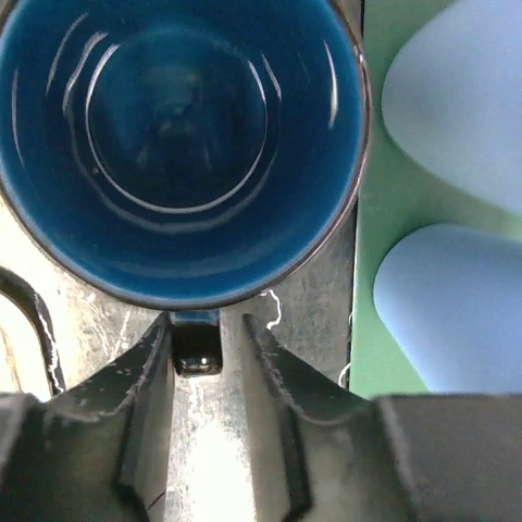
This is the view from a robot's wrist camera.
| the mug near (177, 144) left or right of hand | left |
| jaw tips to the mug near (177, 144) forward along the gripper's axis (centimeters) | 5.5 |
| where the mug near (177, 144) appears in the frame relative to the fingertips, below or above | above |
